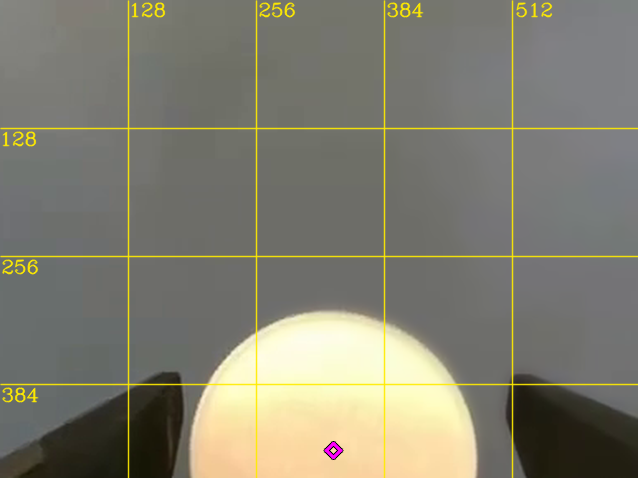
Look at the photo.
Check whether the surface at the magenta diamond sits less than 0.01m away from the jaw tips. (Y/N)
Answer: N.
